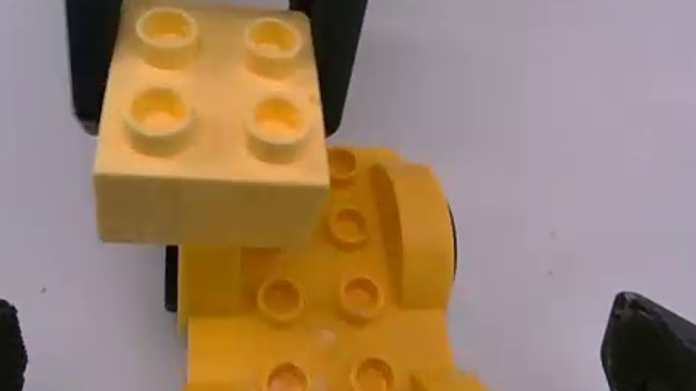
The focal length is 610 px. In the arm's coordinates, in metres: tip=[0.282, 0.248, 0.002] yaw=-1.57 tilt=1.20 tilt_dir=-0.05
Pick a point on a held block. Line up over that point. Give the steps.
Held block: pixel (210, 125)
Spot straight below the gripper: (298, 368)
Error right in the picture: about -0.019 m
Error up in the picture: about 0.019 m
Picture right, in the arm's axes = (cos(yaw), sin(yaw)) = (cos(-1.57), sin(-1.57)) = (0.001, -1.000)
Picture up, in the arm's axes = (-sin(yaw), cos(yaw)) = (1.000, 0.001)
Move = error right * picture right + error up * picture up = -0.019 * (0.001, -1.000) + 0.019 * (1.000, 0.001) = (0.019, 0.019) m
Target = tip + move = (0.282, 0.248) + (0.019, 0.019) = (0.301, 0.267) m
Distance to move = sqrt(0.019^2 + 0.019^2) = 0.027 m
Already lined up (within 0.02 m)? 0.027 >= 0.02, so no
